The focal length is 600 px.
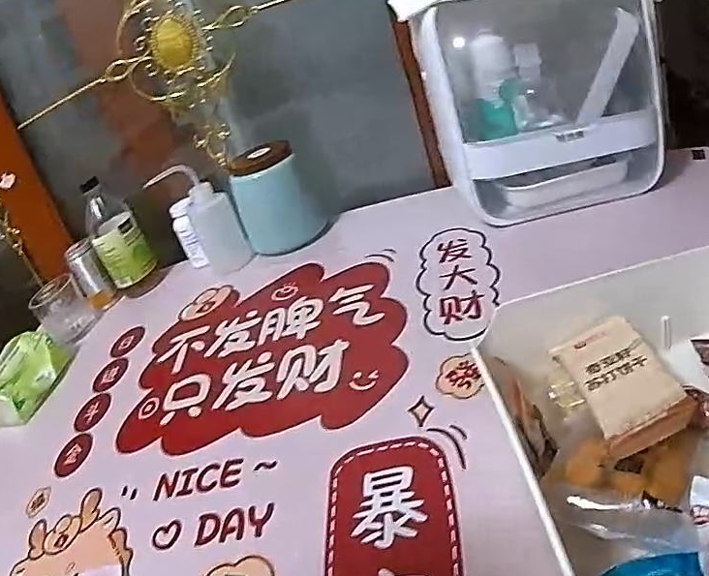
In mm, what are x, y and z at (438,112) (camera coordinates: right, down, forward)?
(87, -200, 646)

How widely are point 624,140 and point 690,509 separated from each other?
0.460 m

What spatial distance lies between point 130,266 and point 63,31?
1.257 feet

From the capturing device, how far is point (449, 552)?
343mm

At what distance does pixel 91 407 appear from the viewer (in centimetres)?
64.9

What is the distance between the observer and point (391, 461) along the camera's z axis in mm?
426

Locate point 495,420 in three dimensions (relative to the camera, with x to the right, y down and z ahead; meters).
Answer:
(0.105, 0.098, 0.426)

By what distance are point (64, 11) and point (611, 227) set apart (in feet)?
2.639

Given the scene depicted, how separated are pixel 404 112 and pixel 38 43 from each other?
57.0 centimetres

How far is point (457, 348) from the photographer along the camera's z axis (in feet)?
1.680

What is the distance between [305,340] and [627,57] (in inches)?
18.09

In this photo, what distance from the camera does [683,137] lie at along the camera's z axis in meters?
2.349

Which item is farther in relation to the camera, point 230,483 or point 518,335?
point 230,483

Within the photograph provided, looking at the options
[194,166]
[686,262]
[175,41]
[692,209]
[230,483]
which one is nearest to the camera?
[686,262]

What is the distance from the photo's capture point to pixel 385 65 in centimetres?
77.8

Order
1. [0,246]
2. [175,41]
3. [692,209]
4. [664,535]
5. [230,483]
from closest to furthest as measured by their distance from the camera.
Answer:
1. [664,535]
2. [230,483]
3. [692,209]
4. [175,41]
5. [0,246]

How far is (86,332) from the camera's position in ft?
2.717

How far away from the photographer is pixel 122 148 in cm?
85.5

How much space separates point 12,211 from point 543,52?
2.719 ft

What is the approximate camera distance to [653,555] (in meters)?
0.259

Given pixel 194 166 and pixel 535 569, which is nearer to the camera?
pixel 535 569

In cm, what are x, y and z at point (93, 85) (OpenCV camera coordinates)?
(-39.2, -31.8, 79.5)

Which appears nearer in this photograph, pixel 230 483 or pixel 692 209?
pixel 230 483
